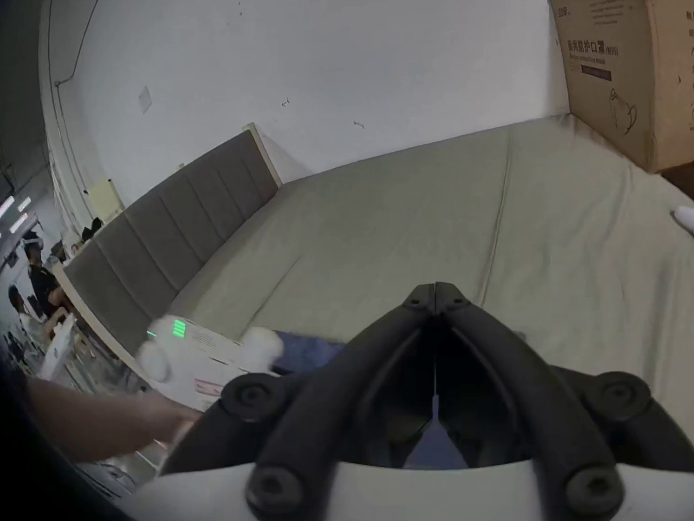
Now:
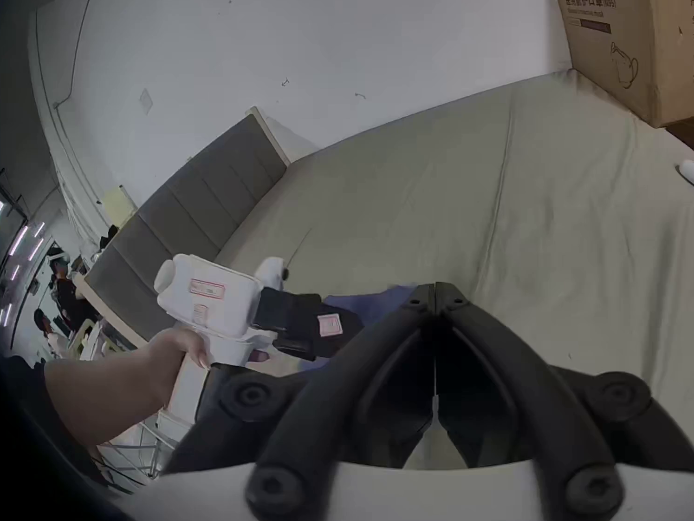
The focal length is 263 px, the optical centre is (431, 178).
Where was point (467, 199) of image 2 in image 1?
[463, 239]
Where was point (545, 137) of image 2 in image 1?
[542, 181]
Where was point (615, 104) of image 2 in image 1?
[611, 150]
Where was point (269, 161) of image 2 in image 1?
[261, 180]
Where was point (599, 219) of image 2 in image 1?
[594, 264]
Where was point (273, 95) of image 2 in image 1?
[272, 114]
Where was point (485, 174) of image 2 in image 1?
[482, 215]
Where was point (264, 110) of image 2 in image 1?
[261, 128]
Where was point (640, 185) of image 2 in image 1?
[635, 231]
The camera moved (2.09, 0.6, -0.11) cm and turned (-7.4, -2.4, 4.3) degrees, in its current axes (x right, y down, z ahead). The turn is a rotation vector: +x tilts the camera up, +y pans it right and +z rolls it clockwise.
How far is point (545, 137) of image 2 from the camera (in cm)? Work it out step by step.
Same point in image 1: (542, 181)
Lens distortion: too large to triangulate
Estimated depth ~ 61.0 cm
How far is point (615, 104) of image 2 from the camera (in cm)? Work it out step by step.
Same point in image 1: (611, 150)
Lens distortion: too large to triangulate
Estimated depth ~ 61.6 cm
